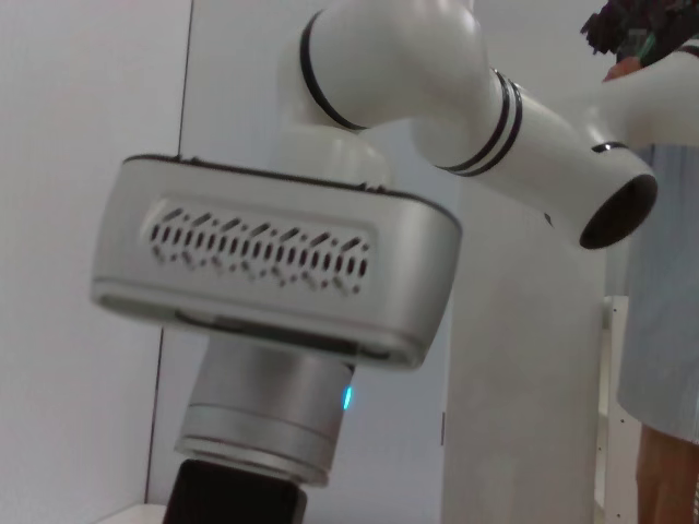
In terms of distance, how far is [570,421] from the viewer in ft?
6.08

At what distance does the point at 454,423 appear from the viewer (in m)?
1.85

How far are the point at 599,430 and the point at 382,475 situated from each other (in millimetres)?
1174

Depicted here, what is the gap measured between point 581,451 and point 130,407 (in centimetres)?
139.3

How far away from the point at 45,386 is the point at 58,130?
265mm

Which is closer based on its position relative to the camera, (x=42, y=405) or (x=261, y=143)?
(x=42, y=405)

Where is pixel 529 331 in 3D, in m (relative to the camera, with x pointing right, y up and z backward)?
(0.525, -0.186, -1.878)

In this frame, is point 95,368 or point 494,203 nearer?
point 95,368

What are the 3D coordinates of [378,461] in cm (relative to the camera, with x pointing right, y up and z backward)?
(4.8, -25.9, -88.3)

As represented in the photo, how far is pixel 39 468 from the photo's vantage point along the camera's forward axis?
2.274 feet

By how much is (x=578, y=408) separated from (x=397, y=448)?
3.746ft

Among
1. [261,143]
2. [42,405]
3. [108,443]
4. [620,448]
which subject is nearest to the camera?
[42,405]

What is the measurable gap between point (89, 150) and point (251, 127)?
0.26 m

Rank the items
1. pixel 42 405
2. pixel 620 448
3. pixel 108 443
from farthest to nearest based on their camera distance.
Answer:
pixel 620 448, pixel 108 443, pixel 42 405

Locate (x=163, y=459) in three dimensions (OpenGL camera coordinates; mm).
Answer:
(-242, -263, -909)

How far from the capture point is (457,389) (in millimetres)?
1859

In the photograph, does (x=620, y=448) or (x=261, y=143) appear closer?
(x=261, y=143)

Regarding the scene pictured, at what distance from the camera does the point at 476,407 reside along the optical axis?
1.86 m

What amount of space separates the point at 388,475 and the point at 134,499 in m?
0.33

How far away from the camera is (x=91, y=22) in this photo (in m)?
0.73

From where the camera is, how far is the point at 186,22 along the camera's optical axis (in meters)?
0.95

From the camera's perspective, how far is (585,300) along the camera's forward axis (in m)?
1.89

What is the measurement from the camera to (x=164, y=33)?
88.8 centimetres
